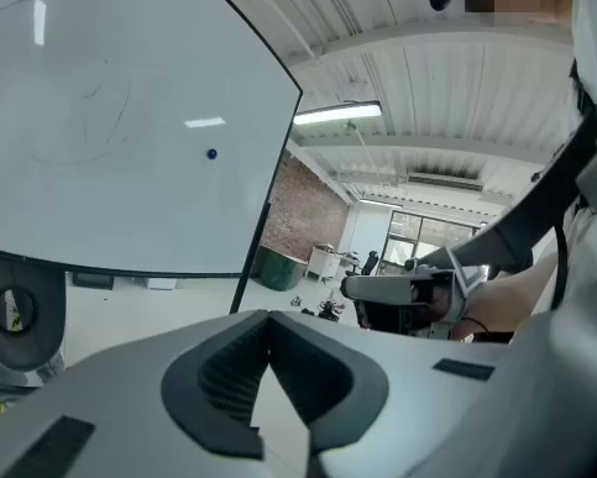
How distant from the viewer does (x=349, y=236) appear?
6196 millimetres

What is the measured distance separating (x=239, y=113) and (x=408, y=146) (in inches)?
126.94

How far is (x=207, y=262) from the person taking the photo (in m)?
0.64

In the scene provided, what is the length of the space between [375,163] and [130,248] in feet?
15.66

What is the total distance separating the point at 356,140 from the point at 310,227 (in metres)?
2.60

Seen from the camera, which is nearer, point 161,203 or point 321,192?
point 161,203

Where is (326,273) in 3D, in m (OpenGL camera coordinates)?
(0.856, -1.042, -5.639)

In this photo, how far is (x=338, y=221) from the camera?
6184 millimetres

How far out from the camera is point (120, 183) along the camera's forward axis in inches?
12.61

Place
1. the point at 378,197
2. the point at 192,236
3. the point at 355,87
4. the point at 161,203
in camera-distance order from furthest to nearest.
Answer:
the point at 378,197 > the point at 355,87 > the point at 192,236 > the point at 161,203

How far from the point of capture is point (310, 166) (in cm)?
429.7

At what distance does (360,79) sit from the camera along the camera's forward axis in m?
1.87

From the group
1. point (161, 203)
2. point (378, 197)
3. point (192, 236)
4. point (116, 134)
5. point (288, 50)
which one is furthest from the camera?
point (378, 197)

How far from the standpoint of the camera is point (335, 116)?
7.190 feet

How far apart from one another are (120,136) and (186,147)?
187 mm

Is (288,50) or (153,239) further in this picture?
(288,50)

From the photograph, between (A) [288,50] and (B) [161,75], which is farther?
(A) [288,50]

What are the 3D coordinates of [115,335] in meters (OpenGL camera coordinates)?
(-1.451, -0.862, -1.039)

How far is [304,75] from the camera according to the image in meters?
1.98

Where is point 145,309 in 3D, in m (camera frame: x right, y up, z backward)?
(-1.569, -0.799, -1.541)

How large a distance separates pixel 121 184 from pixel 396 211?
22.448 ft

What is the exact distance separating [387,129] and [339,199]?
3.21 m

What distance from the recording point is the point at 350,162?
174.74 inches
